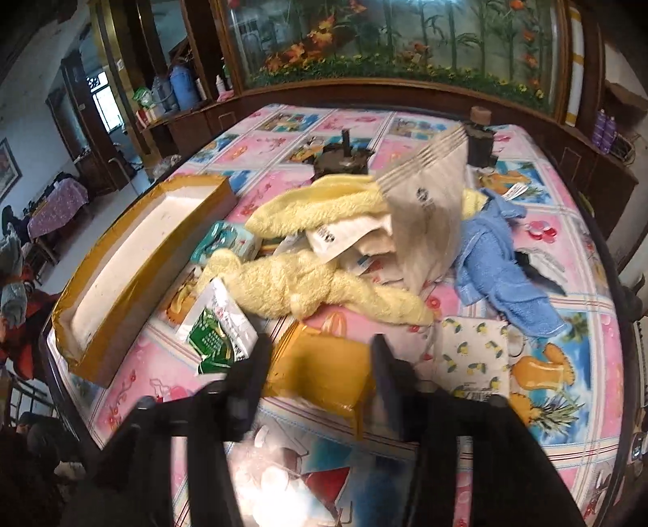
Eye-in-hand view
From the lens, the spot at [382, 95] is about 94 cm away.
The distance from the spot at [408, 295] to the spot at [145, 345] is 24 cm.
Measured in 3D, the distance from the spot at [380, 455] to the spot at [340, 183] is 19 cm.
